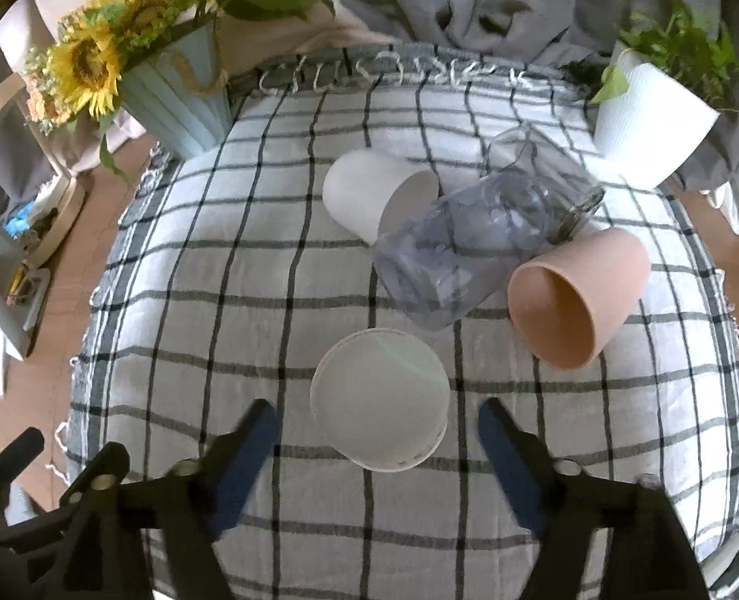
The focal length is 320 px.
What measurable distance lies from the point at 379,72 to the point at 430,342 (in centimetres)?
36.6

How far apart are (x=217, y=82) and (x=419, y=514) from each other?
17.30 inches

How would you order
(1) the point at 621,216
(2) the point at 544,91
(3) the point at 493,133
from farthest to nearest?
(2) the point at 544,91
(3) the point at 493,133
(1) the point at 621,216

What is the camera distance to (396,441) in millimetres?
103

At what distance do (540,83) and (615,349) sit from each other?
377mm

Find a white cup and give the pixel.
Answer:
[372,200]

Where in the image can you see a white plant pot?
(648, 122)

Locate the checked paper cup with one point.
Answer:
(379,413)

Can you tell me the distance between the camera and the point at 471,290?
176 mm

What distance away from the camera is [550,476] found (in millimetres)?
62

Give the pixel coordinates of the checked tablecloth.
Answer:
(215, 324)

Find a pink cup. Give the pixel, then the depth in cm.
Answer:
(580, 293), 13.8 cm

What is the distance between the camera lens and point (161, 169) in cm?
33.2

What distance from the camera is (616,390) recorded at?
178 millimetres

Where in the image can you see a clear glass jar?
[476,246]

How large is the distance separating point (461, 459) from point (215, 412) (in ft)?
0.555

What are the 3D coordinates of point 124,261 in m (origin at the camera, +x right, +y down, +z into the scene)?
(-0.264, -0.045, 0.271)

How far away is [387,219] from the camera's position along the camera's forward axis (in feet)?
0.640

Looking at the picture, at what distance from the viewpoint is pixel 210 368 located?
213mm

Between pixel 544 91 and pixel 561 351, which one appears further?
pixel 544 91

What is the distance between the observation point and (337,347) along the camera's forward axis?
0.119 metres

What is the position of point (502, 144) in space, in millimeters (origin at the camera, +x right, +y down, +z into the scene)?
(105, -126, 220)

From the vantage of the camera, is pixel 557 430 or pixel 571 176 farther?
pixel 571 176
